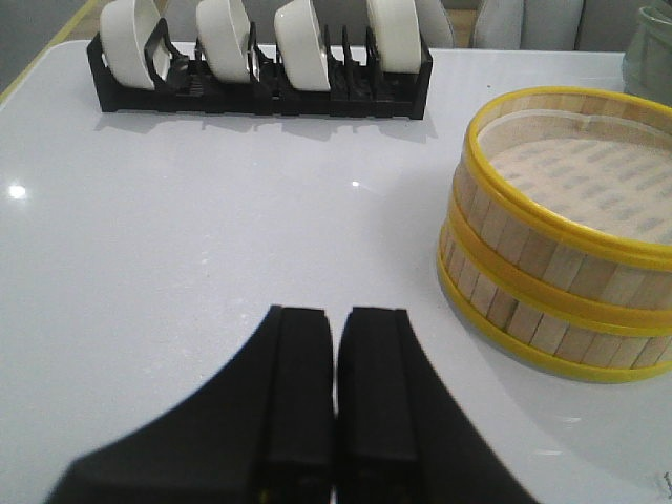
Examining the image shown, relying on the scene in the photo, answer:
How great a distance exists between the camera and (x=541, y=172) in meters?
0.39

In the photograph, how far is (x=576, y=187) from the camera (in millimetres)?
382

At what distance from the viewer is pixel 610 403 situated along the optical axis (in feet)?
1.22

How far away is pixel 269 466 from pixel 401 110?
62.6cm

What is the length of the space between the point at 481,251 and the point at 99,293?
30.6 centimetres

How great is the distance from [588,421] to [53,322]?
0.40 metres

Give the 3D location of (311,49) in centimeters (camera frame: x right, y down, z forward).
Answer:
(-3.0, -20.9, 60.3)

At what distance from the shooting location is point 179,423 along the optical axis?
0.07 meters

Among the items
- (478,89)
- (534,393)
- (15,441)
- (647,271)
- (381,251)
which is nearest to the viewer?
(647,271)

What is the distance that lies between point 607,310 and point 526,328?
0.195 feet

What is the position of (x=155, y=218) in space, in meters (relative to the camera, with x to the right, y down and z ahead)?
(-0.174, -0.009, 0.497)

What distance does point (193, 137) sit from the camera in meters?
0.61

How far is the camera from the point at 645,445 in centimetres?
34.9

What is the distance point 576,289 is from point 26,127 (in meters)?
0.60

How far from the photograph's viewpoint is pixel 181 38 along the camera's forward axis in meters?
0.82

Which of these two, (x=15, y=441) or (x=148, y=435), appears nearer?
(x=148, y=435)

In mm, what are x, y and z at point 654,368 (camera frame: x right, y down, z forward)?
(233, 102, 381)

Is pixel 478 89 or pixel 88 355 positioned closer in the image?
pixel 88 355

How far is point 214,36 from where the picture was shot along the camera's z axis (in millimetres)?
606

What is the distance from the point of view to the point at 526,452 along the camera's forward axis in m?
0.34

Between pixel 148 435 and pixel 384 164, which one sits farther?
pixel 384 164

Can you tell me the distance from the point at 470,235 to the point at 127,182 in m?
0.35

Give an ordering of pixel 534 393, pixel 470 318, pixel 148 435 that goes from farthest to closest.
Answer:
pixel 470 318, pixel 534 393, pixel 148 435
